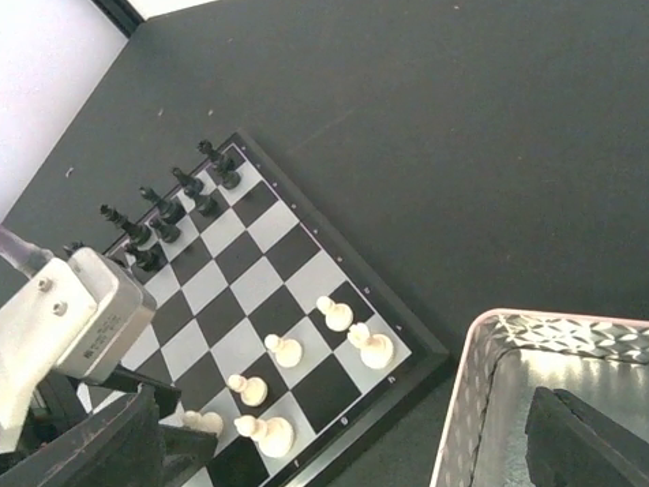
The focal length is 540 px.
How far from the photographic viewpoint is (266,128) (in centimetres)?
46.2

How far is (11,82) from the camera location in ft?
2.282

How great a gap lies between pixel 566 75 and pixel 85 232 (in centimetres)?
44.3

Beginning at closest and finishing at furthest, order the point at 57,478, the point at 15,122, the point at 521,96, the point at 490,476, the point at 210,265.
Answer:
the point at 57,478
the point at 490,476
the point at 521,96
the point at 210,265
the point at 15,122

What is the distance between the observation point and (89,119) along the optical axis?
0.666 meters

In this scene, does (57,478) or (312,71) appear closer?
(57,478)

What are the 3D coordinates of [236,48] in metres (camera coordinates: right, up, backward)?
(-0.095, 0.210, -0.571)

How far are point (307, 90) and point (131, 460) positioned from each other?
1.361 feet

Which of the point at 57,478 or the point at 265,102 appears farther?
the point at 265,102

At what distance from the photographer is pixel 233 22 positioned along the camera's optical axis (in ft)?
1.997

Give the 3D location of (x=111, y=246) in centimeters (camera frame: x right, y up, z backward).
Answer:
(-18.2, -0.2, -45.6)

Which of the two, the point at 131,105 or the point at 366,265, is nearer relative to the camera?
the point at 366,265

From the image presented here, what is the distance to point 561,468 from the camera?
8.1cm

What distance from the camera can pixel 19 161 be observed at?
71.2 centimetres

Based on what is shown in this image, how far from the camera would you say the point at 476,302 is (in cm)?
28.3

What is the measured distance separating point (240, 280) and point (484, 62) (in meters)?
0.228

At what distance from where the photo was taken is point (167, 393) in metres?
0.300

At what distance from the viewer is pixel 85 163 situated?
607 millimetres

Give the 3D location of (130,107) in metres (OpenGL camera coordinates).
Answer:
(-0.229, 0.161, -0.626)

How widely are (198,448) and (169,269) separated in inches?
6.36

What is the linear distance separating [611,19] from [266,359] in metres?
0.306

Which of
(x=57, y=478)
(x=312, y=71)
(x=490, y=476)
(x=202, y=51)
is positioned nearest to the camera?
(x=57, y=478)

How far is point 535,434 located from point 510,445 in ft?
0.537
